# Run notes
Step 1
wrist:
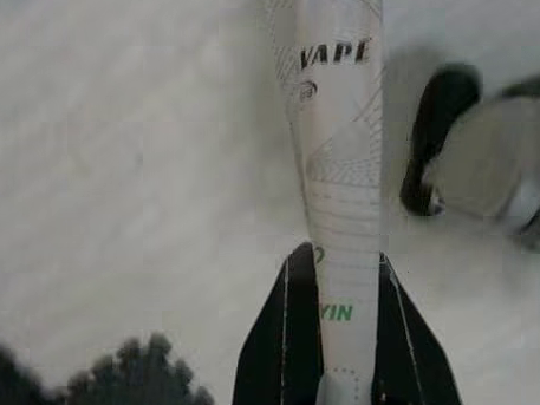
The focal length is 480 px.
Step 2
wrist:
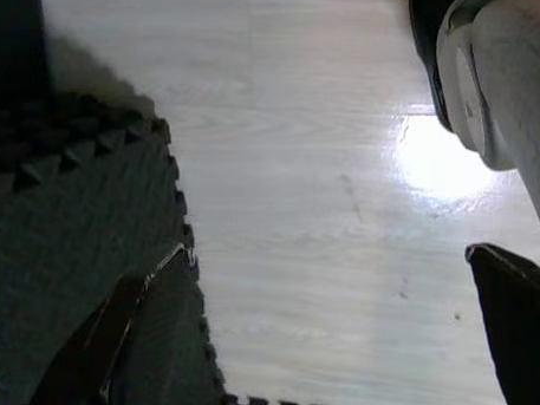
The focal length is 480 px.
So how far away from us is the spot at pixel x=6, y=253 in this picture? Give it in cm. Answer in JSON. {"result_cm": 43.1}
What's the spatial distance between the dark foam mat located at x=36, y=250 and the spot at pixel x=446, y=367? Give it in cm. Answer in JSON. {"result_cm": 59.2}
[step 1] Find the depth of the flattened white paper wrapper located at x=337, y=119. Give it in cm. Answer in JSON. {"result_cm": 7.2}
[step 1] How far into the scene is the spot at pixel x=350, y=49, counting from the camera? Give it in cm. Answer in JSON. {"result_cm": 7.3}
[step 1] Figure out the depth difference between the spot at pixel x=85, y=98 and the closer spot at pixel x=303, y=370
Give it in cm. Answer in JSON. {"result_cm": 52.5}
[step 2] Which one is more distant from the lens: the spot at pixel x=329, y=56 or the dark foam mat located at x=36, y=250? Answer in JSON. {"result": "spot at pixel x=329, y=56"}
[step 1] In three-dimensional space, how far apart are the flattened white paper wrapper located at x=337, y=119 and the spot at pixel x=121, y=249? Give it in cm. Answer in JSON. {"result_cm": 60.6}
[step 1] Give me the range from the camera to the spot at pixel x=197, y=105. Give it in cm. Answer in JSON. {"result_cm": 57.3}
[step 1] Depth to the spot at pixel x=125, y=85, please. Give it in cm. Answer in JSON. {"result_cm": 58.1}
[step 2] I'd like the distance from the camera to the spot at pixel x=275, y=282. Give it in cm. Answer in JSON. {"result_cm": 71.4}
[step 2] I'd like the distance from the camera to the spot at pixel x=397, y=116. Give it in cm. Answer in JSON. {"result_cm": 56.9}
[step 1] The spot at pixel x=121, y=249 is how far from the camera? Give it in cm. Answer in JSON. {"result_cm": 63.9}
